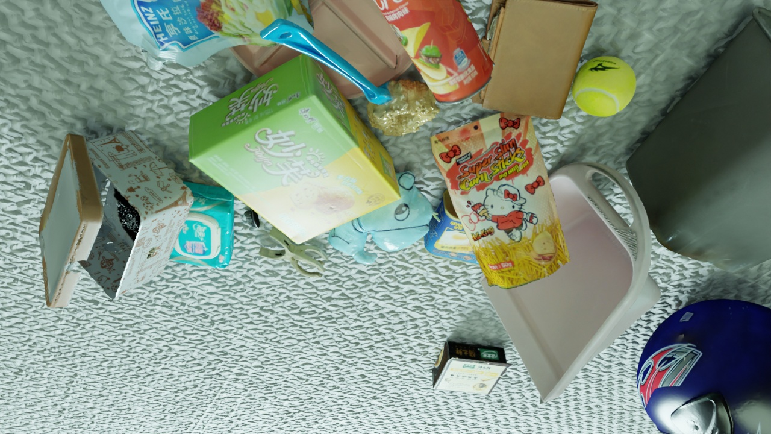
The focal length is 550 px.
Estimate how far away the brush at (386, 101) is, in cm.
55.8
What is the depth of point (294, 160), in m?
0.606
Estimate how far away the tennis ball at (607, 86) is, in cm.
61.0
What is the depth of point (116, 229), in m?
0.587
